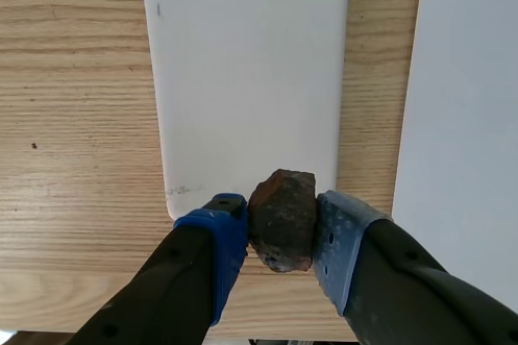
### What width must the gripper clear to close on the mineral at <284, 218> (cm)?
2.1 cm

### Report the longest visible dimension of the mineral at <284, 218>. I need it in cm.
3.3 cm

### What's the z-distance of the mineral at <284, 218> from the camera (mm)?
123 mm

